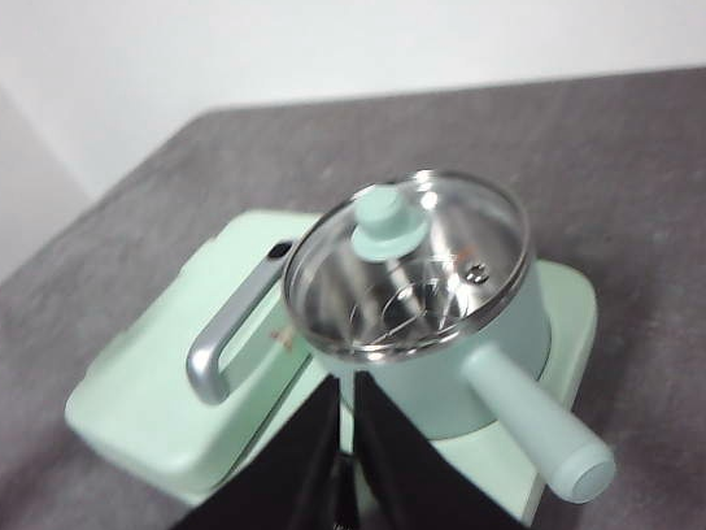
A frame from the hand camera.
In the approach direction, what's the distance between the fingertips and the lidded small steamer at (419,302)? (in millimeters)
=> 215mm more.
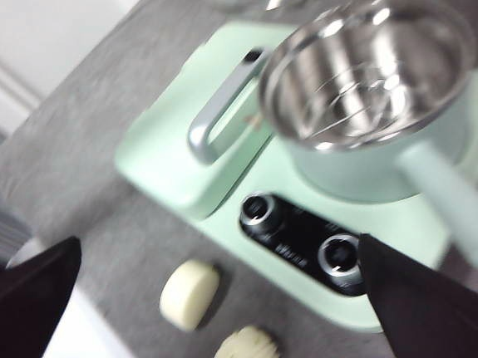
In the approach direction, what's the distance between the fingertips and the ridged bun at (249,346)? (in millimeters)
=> 136mm more.
